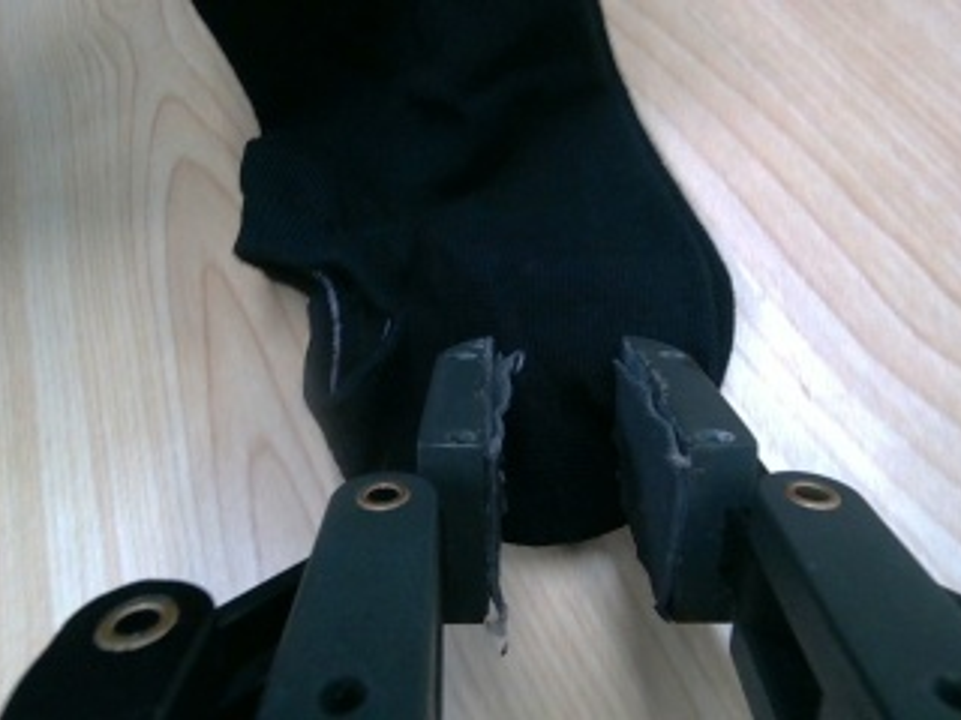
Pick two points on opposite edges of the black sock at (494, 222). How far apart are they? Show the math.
Real span ≈ 6.9 cm
Opposite edges: (311, 309), (651, 149)
Span in the image = √((651 − 311)² + (309 − 149)²) = 376 px
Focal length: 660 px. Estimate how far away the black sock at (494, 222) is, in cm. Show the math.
Distance from the camera = focal length × real span / span in the image = 660 × 6.9 / 376 = 12.1 cm
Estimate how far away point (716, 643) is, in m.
0.099
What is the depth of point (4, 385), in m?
0.149
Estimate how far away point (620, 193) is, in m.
0.115
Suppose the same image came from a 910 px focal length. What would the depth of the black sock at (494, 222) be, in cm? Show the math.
Distance from the camera = focal length × real span / span in the image = 910 × 6.9 / 376 = 16.7 cm
